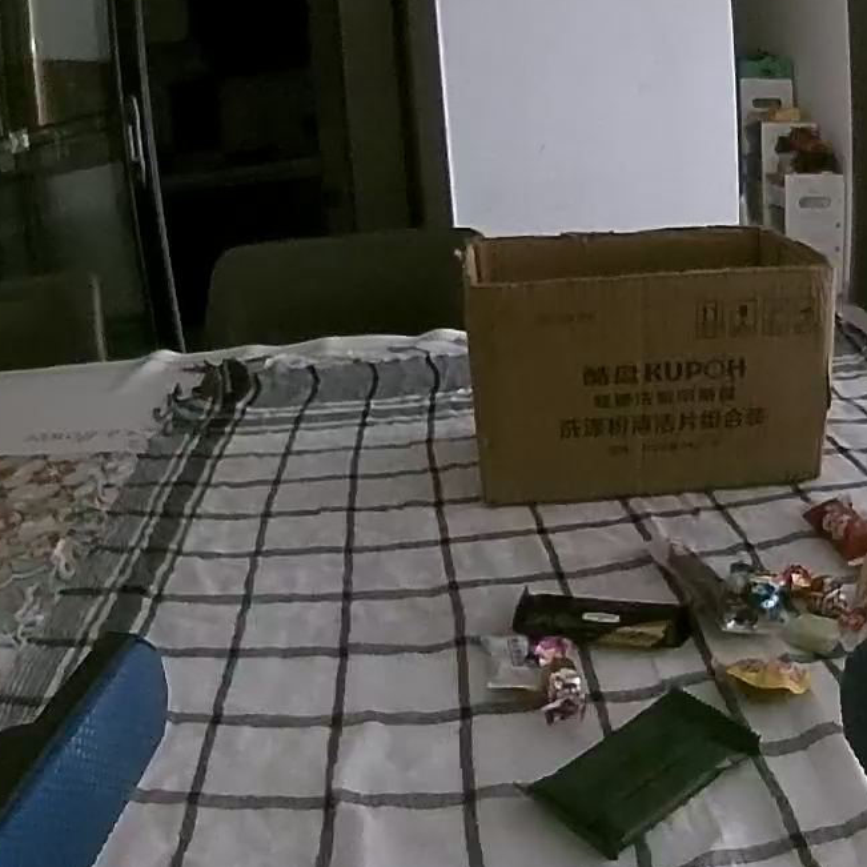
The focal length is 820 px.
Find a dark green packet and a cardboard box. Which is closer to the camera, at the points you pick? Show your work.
Dark green packet: at (671, 747), depth ≈ 31.1 cm
Cardboard box: at (627, 362), depth ≈ 49.2 cm
Comparison: 31.1 < 49.2
Closer to the camera: dark green packet
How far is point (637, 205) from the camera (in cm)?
162.7
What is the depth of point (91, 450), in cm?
67.9
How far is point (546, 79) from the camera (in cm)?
153.1
